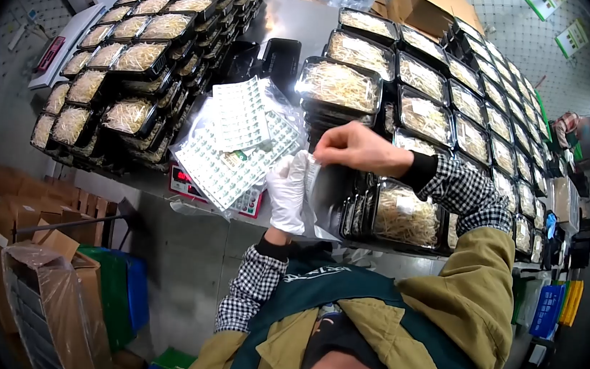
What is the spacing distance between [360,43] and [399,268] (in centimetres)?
155.4

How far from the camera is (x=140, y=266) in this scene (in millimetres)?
1150

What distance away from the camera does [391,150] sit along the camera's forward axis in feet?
0.894

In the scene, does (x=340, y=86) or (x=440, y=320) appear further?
(x=340, y=86)

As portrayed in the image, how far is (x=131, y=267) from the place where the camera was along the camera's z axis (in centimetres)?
105.2

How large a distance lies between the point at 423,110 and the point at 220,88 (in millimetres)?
548

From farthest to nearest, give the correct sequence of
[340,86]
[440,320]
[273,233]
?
[340,86] → [273,233] → [440,320]

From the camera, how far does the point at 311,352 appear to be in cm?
18.0

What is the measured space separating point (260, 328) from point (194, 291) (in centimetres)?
153.1

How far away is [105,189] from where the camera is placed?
1.555m

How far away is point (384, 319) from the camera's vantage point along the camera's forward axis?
189 millimetres

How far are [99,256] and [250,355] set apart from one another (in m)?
1.142

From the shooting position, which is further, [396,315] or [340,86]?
[340,86]

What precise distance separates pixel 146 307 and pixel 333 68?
70.38 inches

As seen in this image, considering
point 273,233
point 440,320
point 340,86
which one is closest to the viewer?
point 440,320

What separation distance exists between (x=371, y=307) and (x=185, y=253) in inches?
59.35

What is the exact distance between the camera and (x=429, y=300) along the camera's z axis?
20.8 centimetres

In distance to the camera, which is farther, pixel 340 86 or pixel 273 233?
pixel 340 86

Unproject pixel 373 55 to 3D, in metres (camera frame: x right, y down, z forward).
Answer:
(0.200, -0.328, 0.474)

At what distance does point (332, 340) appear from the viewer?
0.193 metres

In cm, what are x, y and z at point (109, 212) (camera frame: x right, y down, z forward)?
(-143.7, 20.5, 126.9)

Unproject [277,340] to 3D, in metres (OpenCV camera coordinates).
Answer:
(-0.020, 0.174, 0.205)

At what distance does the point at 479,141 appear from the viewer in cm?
46.8
